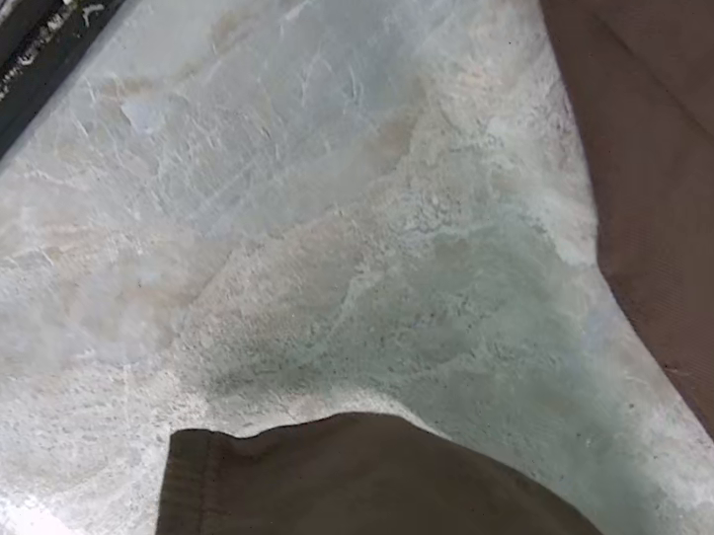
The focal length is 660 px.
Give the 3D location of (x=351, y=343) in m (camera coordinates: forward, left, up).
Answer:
(0.275, 0.003, -0.032)

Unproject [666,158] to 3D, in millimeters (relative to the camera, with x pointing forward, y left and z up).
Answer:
(283, -122, 37)

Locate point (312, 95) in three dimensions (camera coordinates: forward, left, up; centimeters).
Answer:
(27.7, 1.9, 6.0)

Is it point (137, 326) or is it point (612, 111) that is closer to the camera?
point (137, 326)

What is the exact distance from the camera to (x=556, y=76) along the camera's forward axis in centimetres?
29.0

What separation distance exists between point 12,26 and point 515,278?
0.799 feet

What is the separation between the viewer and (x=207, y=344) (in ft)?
0.878

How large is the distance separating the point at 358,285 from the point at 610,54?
12.9 cm

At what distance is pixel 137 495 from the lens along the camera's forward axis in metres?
0.261

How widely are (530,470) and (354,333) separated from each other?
0.096 meters

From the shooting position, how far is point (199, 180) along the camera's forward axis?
27.0 centimetres

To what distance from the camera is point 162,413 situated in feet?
0.867

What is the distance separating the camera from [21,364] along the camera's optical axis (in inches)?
10.15

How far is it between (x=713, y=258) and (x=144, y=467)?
0.246 m

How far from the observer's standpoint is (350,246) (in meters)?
0.277

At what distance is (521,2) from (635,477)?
7.54 inches

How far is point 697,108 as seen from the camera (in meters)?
0.282

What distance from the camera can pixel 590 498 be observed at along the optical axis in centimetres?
28.6

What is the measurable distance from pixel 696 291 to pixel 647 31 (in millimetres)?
97
